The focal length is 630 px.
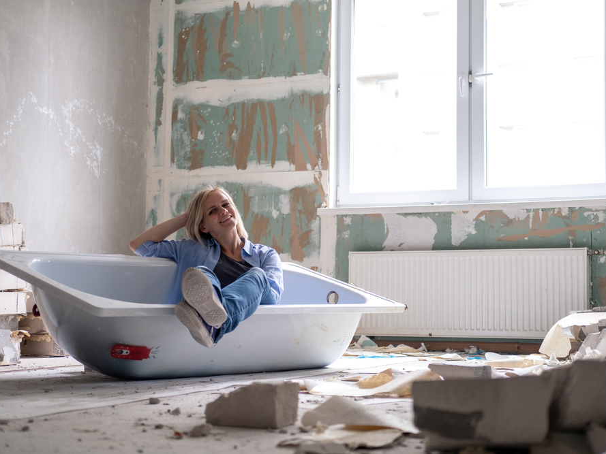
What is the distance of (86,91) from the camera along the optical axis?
3.95 metres

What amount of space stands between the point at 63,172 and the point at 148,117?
39.7 inches

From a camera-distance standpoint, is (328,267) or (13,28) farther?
(328,267)

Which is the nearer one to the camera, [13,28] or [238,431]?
[238,431]

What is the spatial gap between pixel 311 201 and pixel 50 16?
1.91 meters

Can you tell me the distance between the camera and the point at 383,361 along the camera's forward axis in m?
2.98

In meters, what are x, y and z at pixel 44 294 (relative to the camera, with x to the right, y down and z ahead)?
(-0.84, 0.22, 2.05)

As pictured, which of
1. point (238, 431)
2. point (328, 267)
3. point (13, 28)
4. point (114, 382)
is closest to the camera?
point (238, 431)

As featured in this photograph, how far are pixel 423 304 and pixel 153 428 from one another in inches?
106

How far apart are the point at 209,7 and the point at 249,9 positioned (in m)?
0.31

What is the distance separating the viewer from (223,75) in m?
4.46

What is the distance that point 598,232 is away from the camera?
11.6 feet

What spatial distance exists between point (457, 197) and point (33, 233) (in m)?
2.51

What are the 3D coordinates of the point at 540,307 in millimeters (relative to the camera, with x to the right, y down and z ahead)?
(1329, 453, 3541)

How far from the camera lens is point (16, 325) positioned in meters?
3.11

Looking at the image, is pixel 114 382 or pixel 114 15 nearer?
pixel 114 382

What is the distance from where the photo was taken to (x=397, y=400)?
1.64 metres

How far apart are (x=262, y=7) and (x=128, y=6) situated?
926mm

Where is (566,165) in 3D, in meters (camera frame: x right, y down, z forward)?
(1.56, -0.37, 3.75)

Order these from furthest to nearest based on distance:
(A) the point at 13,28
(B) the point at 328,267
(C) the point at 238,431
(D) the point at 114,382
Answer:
(B) the point at 328,267, (A) the point at 13,28, (D) the point at 114,382, (C) the point at 238,431

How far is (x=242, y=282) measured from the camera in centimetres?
211

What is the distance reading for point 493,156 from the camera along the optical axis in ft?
12.8

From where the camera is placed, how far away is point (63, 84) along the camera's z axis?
3767mm
